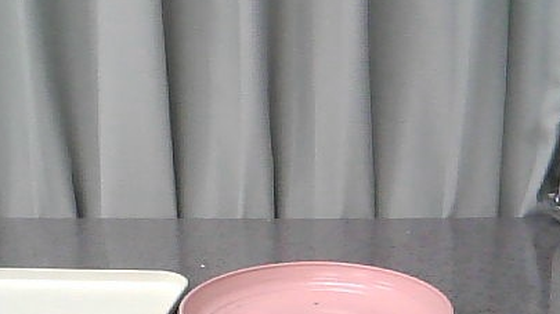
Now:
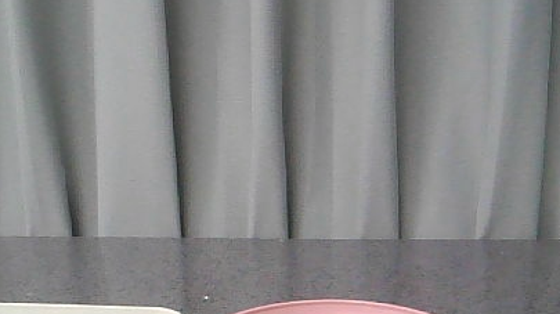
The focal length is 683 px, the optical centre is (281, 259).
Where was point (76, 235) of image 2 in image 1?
[81, 216]
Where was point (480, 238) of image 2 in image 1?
[446, 216]
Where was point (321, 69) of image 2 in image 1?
[303, 66]
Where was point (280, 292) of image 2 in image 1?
[267, 260]
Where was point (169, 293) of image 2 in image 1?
[169, 263]
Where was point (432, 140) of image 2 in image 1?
[403, 129]
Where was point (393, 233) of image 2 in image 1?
[368, 212]
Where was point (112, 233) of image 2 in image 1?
[114, 214]
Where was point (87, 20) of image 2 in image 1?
[91, 21]
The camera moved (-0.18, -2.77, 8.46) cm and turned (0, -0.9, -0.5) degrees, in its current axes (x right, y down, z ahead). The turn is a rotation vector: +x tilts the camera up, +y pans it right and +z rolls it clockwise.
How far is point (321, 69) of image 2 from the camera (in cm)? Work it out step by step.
Match in image 1: (303, 66)
Lens distortion: small
With the camera's turn undone = (303, 66) rotated by (0, 0.9, 0.5) degrees = (315, 66)
Parallax in x = 315 − 321 = -6 px, too small to triangulate
Depth by eye ≈ 76.7 cm
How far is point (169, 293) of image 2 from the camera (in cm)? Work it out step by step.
Match in image 1: (169, 263)
Lens distortion: small
With the camera's turn undone = (169, 263) rotated by (0, 0.9, 0.5) degrees = (180, 262)
Parallax in y = 262 − 293 = -31 px
Pixels from centre = 262 − 259 = 3 px
Depth = (focal length × move down − pixels from centre × move ahead) ÷ parallax = (683 × (-2.77) − 3 × 8.46) ÷ (-31) = (-1891.91 − 25.38) ÷ (-31) = -1917.29 ÷ (-31) = 61.8 cm
